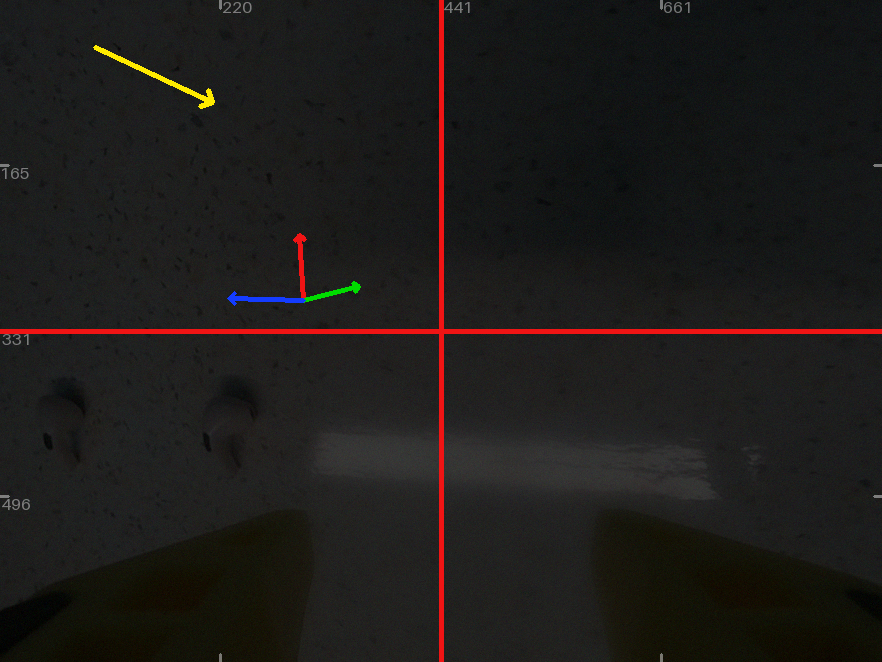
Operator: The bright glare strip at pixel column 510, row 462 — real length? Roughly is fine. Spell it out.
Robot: Twelve centimetres
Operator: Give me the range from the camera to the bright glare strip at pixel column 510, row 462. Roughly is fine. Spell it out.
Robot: Seventeen centimetres
